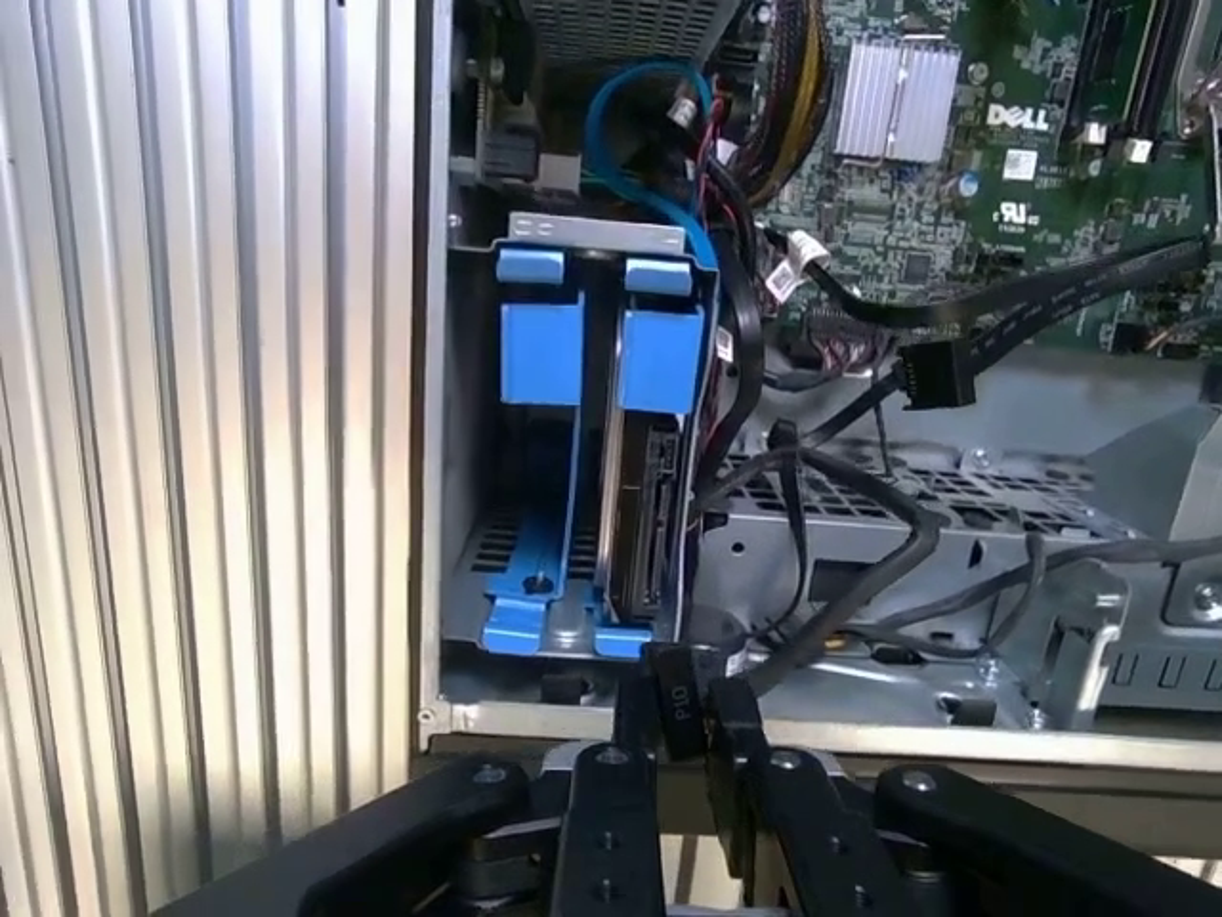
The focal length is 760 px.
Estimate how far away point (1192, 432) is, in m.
0.271
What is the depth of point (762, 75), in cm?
29.5
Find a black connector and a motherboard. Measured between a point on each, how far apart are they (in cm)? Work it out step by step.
Black connector: at (936, 367), depth: about 15.4 cm
Motherboard: at (1037, 142), depth: about 30.9 cm
Difference across the image: about 15.8 cm
Depth difference = 30.9 - 15.4 = 15.5 cm
Total distance = sqrt(difference across the image^2 + depth difference^2) = sqrt(15.8^2 + 15.5^2) = 22.1 cm
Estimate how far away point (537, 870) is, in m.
0.105
